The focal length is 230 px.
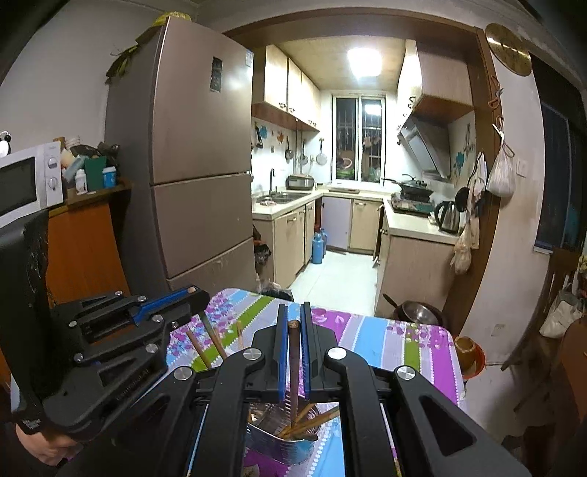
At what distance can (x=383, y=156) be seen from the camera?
2882mm

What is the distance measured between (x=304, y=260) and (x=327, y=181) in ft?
4.585

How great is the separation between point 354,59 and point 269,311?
2.455m

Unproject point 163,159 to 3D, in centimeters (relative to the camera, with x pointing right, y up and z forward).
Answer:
(-43.6, 30.5, 63.1)

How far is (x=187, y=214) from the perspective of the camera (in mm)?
786

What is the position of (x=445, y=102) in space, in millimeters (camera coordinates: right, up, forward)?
(972, 936, 947)

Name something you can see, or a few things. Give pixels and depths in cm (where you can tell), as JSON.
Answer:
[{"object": "microwave", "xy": [26, 180]}, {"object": "tall fridge", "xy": [191, 165], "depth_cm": 74.5}]

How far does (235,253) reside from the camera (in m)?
1.104

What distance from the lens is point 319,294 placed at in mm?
2079

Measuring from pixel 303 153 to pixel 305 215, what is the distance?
1.366 metres

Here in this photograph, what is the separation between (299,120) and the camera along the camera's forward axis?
2208mm

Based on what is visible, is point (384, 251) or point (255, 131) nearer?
point (384, 251)

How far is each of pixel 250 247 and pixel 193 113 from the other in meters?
0.751

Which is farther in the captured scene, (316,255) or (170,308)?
(316,255)

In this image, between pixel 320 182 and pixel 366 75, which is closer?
pixel 366 75

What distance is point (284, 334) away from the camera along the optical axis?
0.095 meters

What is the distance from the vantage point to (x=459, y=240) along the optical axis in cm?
103.2

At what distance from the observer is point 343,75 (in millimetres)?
2118
